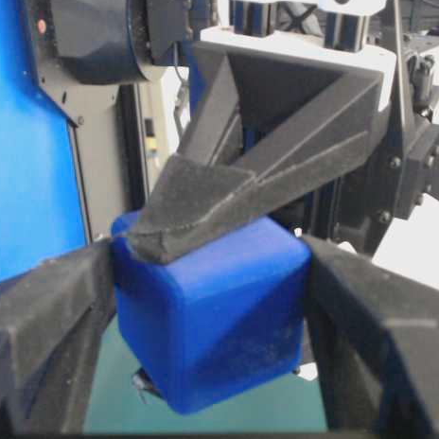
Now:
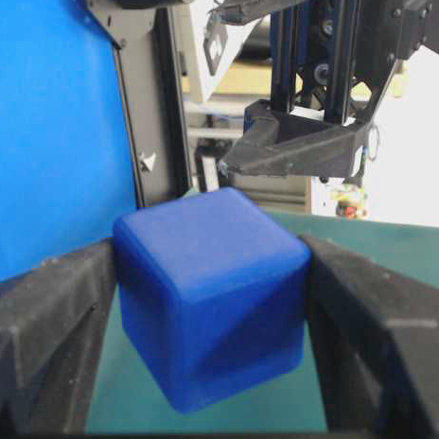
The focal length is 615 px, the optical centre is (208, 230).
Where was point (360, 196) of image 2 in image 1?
hidden
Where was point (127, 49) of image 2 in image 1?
[84, 126]
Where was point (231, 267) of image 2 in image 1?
moved
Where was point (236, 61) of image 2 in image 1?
hidden
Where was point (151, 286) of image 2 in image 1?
moved
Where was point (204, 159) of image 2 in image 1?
hidden
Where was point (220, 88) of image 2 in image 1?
hidden
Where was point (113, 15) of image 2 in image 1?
[68, 91]
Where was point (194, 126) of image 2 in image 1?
hidden
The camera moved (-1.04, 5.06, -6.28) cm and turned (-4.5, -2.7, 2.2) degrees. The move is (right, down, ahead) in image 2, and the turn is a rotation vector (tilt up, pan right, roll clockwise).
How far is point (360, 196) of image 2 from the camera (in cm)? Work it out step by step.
Match in image 1: hidden, so can't triangulate
Depth ≈ 319.5 cm
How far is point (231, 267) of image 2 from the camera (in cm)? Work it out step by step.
Match in image 1: it moved, so can't triangulate
Depth ≈ 14.0 cm
